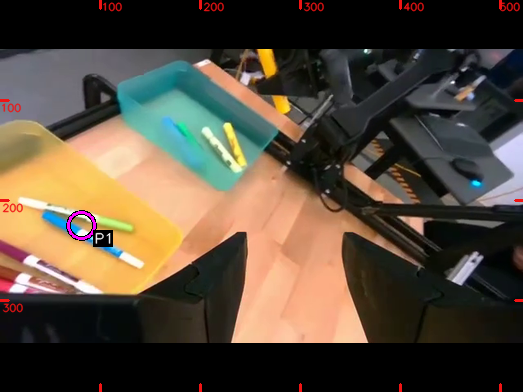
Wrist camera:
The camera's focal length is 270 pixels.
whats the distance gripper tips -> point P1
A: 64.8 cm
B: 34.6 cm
B
